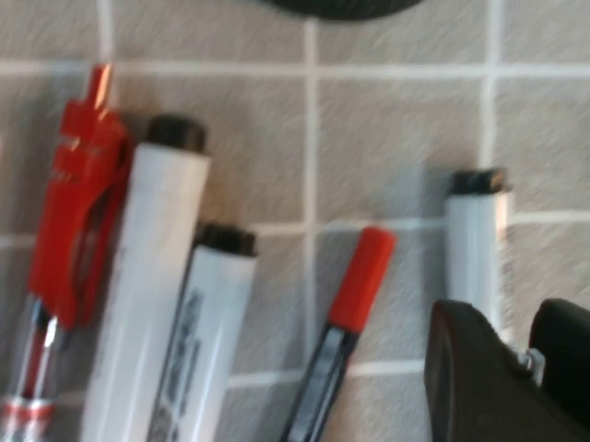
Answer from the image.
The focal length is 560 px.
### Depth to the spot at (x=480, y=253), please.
Roughly 14.0 cm.

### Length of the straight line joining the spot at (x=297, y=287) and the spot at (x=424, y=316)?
Around 3.6 cm.

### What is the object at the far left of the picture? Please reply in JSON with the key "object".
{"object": "red pen"}

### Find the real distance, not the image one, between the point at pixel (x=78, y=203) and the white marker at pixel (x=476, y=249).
Around 9.5 cm.

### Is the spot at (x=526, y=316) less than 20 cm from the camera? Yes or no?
yes

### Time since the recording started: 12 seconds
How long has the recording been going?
The recording has been going for 12 seconds.

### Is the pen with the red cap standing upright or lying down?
lying down

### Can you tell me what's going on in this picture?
Several pens and markers lie on a gray surface with a grid of white lines, with dark gripper fingers reaching in at the lower right.

